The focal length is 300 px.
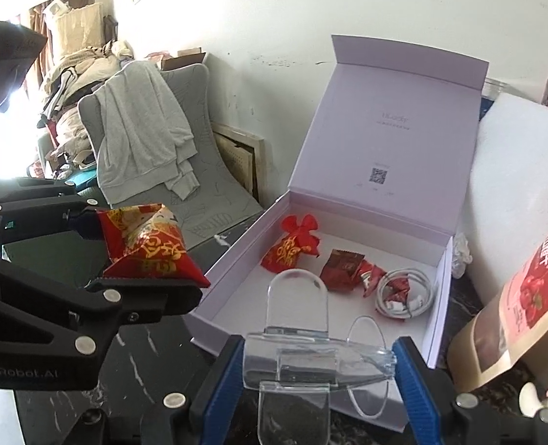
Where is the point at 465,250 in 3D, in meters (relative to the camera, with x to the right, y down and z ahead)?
(0.232, 0.029, 0.312)

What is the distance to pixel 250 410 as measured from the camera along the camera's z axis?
227 millimetres

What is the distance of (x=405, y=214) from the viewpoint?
335mm

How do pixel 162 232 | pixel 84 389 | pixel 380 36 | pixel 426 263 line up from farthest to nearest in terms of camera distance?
pixel 380 36
pixel 426 263
pixel 162 232
pixel 84 389

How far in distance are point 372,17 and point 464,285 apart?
0.54 meters

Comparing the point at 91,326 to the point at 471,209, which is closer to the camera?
the point at 91,326

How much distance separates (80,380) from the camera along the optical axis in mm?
73

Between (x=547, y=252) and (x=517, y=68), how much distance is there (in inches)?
14.32

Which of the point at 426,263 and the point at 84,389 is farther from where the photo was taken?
the point at 426,263

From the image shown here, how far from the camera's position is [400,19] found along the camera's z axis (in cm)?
44.7

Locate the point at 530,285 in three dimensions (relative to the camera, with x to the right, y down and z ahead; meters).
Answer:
(0.179, 0.039, 0.150)

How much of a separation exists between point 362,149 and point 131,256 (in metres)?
0.33

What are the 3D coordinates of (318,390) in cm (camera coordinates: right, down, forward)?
(1.5, 6.0, 9.5)

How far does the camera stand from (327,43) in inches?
24.14

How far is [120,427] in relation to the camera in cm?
6.2

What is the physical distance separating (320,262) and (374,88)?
26.0 centimetres

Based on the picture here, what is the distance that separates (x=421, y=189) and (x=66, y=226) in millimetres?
353

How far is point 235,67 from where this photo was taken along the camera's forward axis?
929 millimetres

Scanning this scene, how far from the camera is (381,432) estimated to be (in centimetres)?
19.7

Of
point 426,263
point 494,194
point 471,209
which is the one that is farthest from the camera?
point 426,263

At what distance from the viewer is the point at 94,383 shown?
0.253ft

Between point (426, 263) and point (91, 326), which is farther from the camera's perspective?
point (426, 263)

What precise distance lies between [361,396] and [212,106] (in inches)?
46.70
